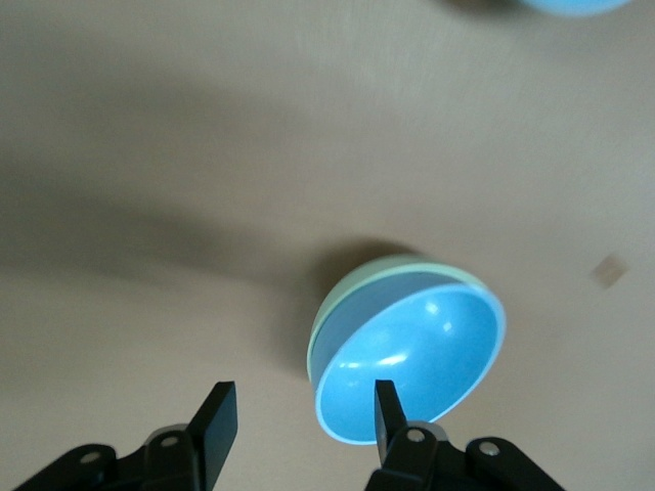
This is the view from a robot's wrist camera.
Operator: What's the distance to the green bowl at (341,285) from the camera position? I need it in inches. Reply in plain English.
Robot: The z-distance from the camera to the green bowl at (341,285) is 10.1 inches.
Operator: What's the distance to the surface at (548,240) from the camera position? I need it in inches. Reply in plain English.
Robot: The z-distance from the camera to the surface at (548,240) is 12.3 inches.
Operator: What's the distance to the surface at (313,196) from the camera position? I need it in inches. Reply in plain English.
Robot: The z-distance from the camera to the surface at (313,196) is 10.5 inches.
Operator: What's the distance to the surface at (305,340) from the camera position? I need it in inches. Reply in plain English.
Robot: The z-distance from the camera to the surface at (305,340) is 12.4 inches.
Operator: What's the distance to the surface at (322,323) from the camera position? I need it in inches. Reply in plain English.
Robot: The z-distance from the camera to the surface at (322,323) is 9.8 inches.
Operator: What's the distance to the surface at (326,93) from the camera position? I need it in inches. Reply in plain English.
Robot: The z-distance from the camera to the surface at (326,93) is 9.4 inches.
